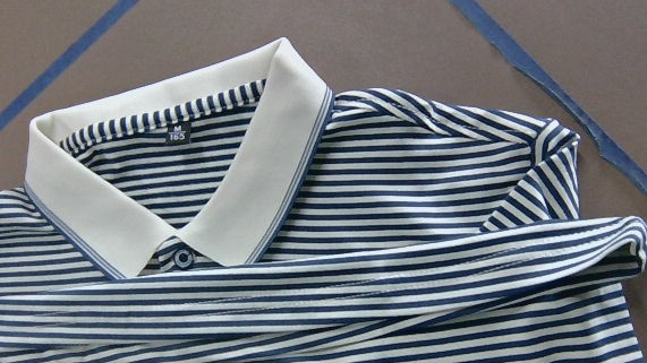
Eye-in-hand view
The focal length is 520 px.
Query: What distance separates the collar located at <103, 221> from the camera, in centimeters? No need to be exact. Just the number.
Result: 30
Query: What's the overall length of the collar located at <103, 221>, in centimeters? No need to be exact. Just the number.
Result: 17
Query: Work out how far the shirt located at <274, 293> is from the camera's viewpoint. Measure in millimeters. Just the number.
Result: 274
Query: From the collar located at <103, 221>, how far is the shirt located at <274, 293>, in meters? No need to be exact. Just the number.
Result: 0.11
